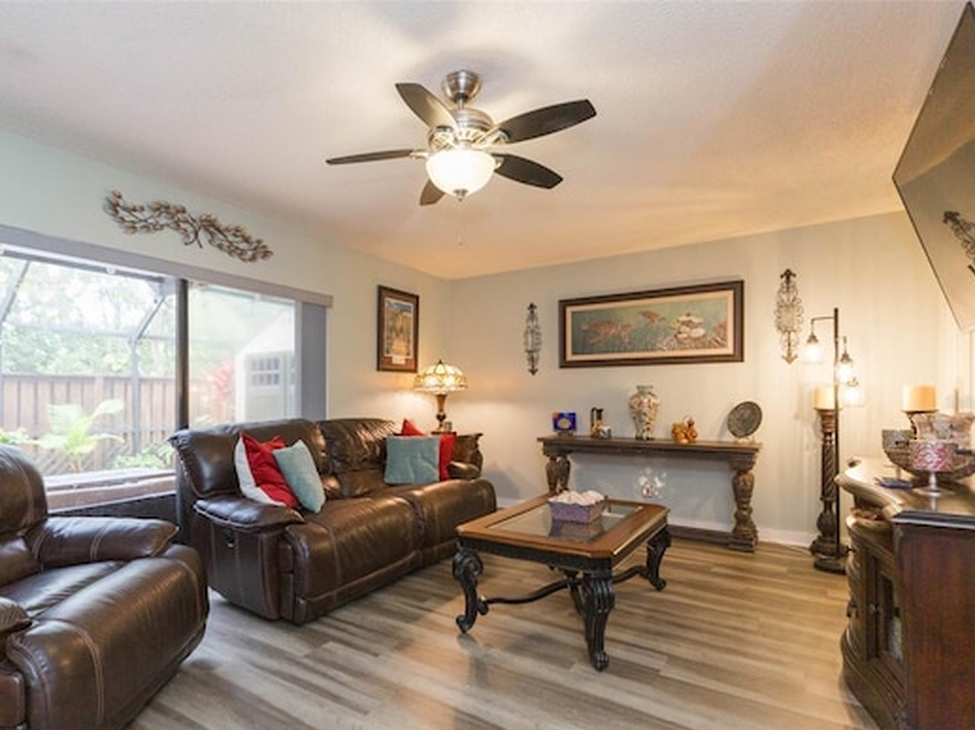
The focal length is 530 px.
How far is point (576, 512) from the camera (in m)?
2.789
